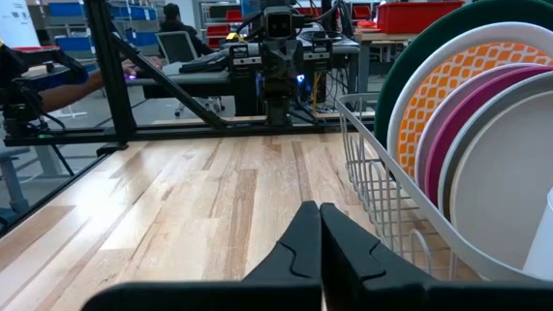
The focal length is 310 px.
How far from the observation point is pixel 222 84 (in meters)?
1.20

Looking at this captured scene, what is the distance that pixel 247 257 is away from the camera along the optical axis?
0.36 meters

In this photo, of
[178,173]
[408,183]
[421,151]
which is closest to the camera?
[408,183]

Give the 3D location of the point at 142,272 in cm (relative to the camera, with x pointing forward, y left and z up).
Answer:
(34.9, 14.8, -13.0)

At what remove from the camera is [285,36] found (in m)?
0.58

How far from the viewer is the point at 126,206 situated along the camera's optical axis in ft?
1.60

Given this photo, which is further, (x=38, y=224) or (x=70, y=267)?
(x=38, y=224)

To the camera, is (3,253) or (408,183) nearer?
(408,183)

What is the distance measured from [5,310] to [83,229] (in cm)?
13.7

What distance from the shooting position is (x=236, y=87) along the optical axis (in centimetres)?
118.6

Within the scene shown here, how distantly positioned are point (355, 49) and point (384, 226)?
104.9cm

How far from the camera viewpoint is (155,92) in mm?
1106

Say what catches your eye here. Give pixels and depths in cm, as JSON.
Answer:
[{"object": "orange-patterned plate", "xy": [462, 80], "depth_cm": 34.3}]

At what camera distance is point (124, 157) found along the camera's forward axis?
68.8cm

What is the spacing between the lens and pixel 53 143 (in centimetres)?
78.9

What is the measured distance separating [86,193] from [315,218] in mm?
554

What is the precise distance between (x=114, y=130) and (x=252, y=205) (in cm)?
48.8

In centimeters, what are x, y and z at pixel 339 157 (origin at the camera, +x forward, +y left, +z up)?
(63.0, -12.8, -0.4)
